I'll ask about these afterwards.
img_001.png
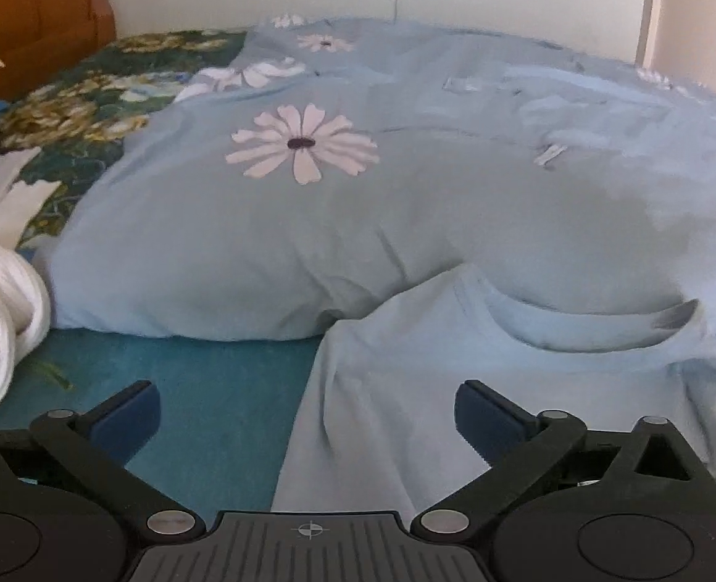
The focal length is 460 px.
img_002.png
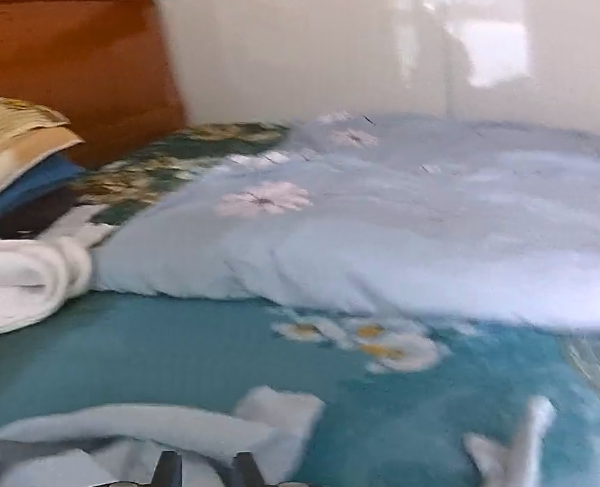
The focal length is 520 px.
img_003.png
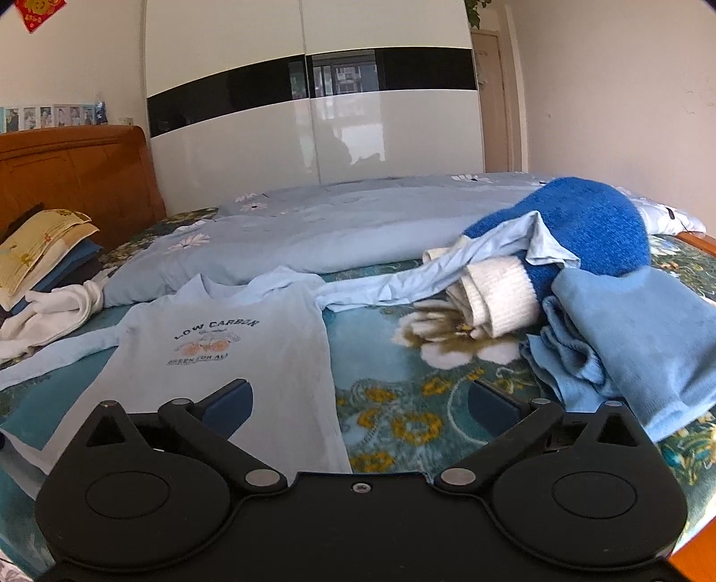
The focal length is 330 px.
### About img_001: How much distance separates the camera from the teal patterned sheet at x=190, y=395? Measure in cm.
25.1

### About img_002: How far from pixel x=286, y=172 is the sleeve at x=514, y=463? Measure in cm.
60.8

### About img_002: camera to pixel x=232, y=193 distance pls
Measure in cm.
74.6

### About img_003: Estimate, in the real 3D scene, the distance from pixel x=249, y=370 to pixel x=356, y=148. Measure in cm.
181.6

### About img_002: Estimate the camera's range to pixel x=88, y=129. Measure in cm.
129.9

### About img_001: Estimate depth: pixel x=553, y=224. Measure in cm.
29.8

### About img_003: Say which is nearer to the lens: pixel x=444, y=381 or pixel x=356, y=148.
pixel x=444, y=381

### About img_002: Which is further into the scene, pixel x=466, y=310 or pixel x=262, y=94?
pixel x=262, y=94

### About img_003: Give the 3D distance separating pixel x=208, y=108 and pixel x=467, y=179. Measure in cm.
158.7

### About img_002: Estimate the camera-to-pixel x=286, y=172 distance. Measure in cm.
81.7

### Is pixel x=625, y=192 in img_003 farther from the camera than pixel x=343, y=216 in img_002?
yes

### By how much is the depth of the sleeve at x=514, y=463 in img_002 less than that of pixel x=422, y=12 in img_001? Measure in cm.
114.0

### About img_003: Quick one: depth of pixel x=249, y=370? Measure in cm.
33.4

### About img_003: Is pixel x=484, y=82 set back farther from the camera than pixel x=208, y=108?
yes

